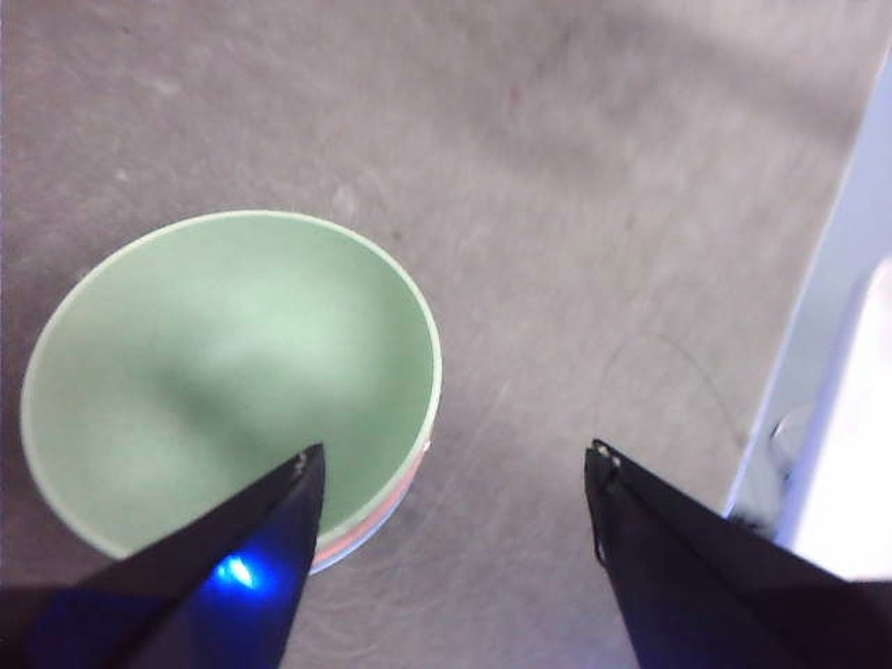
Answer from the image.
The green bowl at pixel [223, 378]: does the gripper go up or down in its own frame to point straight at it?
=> down
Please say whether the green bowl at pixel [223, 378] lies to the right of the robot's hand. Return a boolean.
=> false
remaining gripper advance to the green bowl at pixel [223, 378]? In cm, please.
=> 15.8 cm
